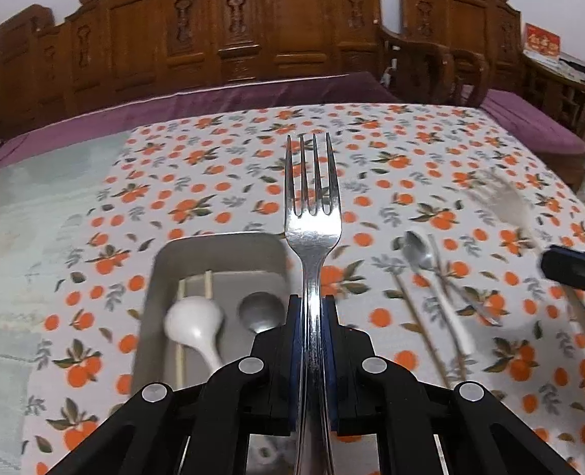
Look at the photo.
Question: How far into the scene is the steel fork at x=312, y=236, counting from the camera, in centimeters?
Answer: approx. 14.5cm

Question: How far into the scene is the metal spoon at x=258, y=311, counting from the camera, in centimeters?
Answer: approx. 28.1cm

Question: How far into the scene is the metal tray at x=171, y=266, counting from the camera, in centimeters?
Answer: approx. 28.7cm

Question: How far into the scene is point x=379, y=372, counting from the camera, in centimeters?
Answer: approx. 7.6cm

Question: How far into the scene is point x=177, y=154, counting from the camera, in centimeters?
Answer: approx. 50.7cm

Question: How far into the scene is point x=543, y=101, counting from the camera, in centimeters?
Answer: approx. 100.4cm

